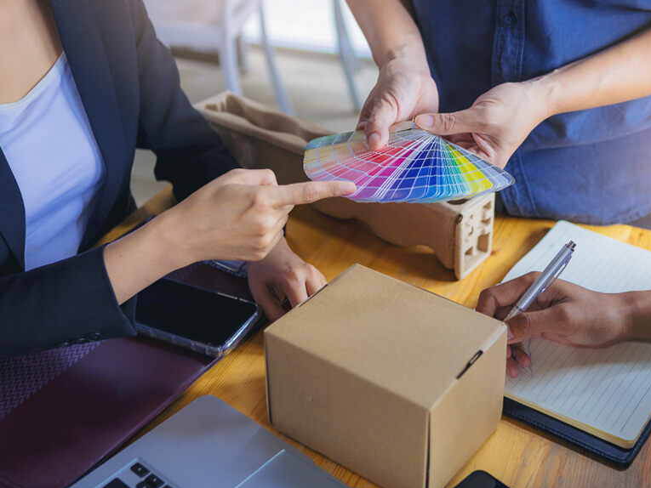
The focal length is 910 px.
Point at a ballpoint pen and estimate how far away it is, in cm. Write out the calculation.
Position in the image: (542, 282)
Edges: (505, 321), (573, 241)
Size in pixels = sqrt((573 - 505)^2 + (321 - 241)^2) = 105 px
True size ≈ 9.0 cm
Depth = focal length * true size / size in pixels = 910 * 9.0 / 105 = 78.0 cm
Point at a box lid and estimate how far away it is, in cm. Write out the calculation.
Position in the image: (390, 332)
Edges: (284, 315), (485, 349)
Size in pixels = sqrt((485 - 284)^2 + (349 - 315)^2) = 204 px
True size ≈ 14.8 cm
Depth = focal length * true size / size in pixels = 910 * 14.8 / 204 = 66.0 cm
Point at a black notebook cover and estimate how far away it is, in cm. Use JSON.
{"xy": [588, 439], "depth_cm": 70.2}
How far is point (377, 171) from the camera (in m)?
0.797
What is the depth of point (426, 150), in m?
0.832
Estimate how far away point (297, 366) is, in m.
0.658
